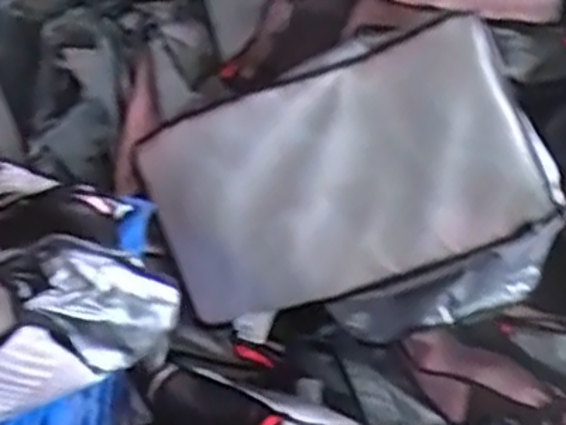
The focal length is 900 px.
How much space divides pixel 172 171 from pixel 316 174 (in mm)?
224

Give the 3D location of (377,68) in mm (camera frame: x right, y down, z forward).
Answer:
(147, -223, 1447)

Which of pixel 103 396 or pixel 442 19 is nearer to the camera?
pixel 103 396

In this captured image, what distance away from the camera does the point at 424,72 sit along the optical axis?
55.09 inches

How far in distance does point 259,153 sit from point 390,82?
22.9 centimetres

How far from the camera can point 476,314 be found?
133.6cm

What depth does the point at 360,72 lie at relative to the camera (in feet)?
4.757

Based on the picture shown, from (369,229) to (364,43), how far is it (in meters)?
0.322

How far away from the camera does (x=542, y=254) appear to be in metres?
1.313

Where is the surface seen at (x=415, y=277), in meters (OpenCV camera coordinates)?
(0.195, 0.096, 1.338)

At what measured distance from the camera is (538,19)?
1.537 m

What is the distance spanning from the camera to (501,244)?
4.231 ft

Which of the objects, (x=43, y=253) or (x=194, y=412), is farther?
(x=194, y=412)

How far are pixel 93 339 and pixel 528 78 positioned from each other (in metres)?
1.080

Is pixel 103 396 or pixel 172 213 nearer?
pixel 103 396

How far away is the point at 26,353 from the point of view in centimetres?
72.7

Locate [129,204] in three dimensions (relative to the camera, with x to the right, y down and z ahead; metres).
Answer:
(-0.206, -0.011, 1.208)

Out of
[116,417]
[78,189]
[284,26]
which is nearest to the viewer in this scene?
[78,189]

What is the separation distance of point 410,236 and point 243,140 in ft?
0.975

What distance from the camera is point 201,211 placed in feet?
4.573

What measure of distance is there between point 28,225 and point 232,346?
1.627 feet

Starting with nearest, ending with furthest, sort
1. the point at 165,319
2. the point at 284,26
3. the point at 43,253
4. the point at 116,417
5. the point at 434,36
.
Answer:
1. the point at 43,253
2. the point at 165,319
3. the point at 116,417
4. the point at 434,36
5. the point at 284,26

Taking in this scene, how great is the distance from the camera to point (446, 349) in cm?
151.1
